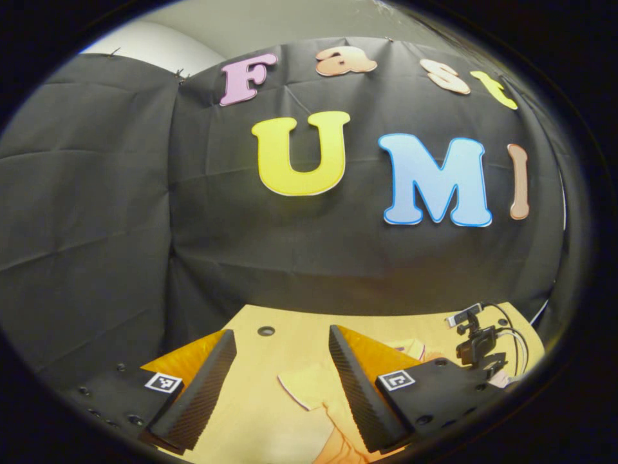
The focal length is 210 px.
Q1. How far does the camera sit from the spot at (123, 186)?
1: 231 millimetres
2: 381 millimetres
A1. 2

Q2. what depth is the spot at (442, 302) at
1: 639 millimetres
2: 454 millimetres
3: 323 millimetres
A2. 2

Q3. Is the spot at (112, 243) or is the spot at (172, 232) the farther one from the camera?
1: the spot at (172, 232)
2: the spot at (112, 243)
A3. 1

